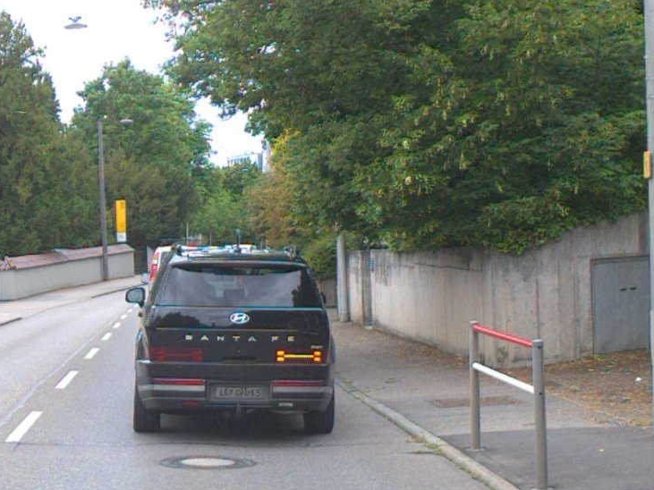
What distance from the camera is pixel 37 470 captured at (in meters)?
11.1

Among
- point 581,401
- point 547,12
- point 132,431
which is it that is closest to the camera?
point 132,431

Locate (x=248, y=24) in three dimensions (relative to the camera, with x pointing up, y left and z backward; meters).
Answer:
(3.44, 1.30, -23.73)

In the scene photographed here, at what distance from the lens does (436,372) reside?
19.9m

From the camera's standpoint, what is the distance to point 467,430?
13.4 metres

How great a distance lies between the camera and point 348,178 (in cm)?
2081

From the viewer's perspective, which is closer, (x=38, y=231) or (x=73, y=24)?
(x=73, y=24)

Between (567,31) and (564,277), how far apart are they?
3114 millimetres

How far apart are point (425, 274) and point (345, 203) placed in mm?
3598

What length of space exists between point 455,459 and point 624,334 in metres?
8.82

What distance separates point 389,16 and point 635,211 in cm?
436

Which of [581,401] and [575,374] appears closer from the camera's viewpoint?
[581,401]

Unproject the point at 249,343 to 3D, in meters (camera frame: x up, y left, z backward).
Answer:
(-0.82, 0.68, -12.58)

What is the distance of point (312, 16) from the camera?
728 inches

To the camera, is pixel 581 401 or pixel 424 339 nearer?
pixel 581 401

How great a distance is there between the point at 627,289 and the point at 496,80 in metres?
3.31

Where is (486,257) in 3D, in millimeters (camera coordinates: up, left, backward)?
(-157, -2141, -19813)

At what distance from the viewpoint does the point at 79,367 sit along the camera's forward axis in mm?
22226

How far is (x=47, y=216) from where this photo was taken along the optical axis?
236ft

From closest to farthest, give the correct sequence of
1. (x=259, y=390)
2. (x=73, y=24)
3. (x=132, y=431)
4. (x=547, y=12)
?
1. (x=259, y=390)
2. (x=132, y=431)
3. (x=547, y=12)
4. (x=73, y=24)

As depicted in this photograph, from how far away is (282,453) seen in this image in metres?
12.5

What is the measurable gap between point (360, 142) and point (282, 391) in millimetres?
7606

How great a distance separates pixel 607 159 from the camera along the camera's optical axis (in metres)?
19.3
